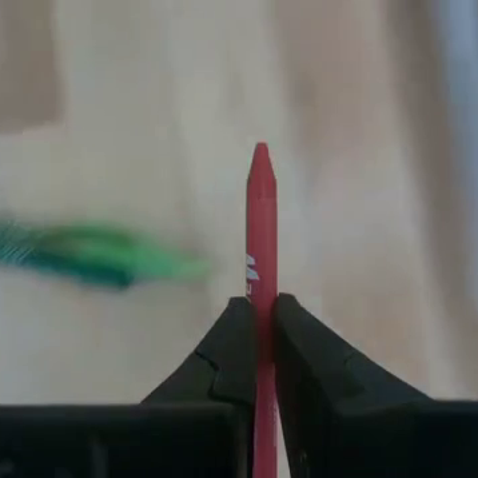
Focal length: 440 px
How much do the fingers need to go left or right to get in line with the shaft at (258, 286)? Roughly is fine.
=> 1 millimeter to the left
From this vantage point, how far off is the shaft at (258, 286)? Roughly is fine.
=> ~100 millimeters
